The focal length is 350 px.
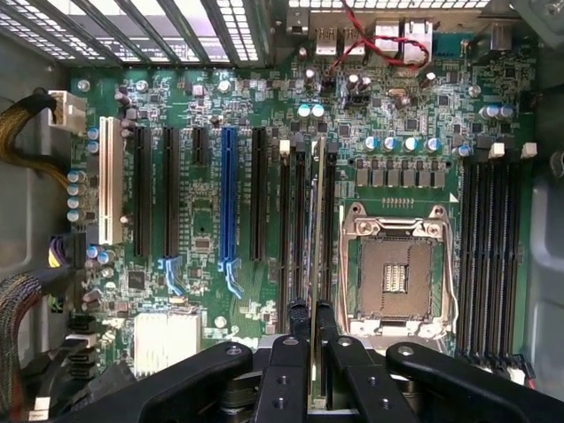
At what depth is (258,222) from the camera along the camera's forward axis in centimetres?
23.7

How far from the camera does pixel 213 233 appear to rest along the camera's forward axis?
0.247 m

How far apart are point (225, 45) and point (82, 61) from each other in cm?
10.6

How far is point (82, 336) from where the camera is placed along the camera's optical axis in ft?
0.810

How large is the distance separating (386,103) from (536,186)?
117mm

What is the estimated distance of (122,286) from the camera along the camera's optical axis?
0.251 meters

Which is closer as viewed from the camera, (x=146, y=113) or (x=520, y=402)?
(x=520, y=402)

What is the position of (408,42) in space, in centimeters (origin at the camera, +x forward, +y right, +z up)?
(20.6, 7.5, 10.0)

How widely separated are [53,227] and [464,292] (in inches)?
11.29

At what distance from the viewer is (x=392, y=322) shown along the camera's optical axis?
0.240 metres

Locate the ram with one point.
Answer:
[310,221]

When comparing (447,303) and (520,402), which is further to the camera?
(447,303)

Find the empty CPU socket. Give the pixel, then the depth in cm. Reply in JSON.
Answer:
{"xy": [394, 274], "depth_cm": 24.1}

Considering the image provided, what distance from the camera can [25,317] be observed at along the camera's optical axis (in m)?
0.224

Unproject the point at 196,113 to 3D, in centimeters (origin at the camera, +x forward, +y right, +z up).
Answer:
(24.5, -6.0, 6.9)

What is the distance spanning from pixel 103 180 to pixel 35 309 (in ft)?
0.322

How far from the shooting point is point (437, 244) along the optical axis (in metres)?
0.240

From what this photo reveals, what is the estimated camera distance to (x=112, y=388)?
19.9 cm
